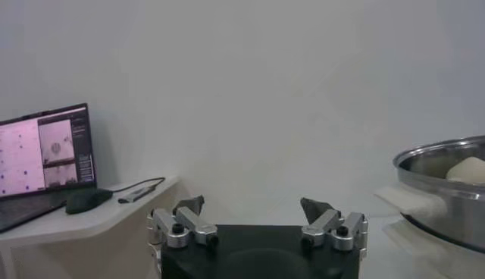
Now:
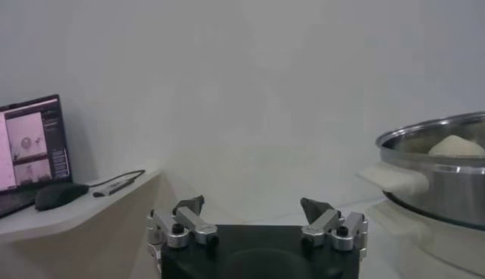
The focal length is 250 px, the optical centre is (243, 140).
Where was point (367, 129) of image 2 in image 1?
[384, 144]
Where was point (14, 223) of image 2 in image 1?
[48, 225]
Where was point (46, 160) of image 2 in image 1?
[73, 164]
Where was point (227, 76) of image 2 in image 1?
[246, 89]
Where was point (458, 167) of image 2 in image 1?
[477, 195]
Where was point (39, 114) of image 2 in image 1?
[68, 121]
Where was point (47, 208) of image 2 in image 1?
[76, 211]
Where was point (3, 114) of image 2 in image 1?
[36, 120]
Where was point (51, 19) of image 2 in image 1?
[83, 32]
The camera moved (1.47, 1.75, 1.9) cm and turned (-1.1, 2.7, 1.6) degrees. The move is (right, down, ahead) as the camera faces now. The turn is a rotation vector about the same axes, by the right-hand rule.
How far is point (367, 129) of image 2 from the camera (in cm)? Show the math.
In image 1: (384, 144)
Lens distortion: small
Without the rotation = (384, 144) rotated by (1.1, -2.7, -1.6) degrees = (369, 135)
Disparity in y = 135 - 129 = 6 px, too small to triangulate
Estimated depth ≈ 65.7 cm
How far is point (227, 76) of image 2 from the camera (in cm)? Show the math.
In image 1: (246, 89)
Lens distortion: small
Without the rotation = (246, 89) rotated by (1.1, -2.7, -1.6) degrees = (233, 84)
Disparity in y = 84 - 76 = 8 px, too small to triangulate
Estimated depth ≈ 67.8 cm
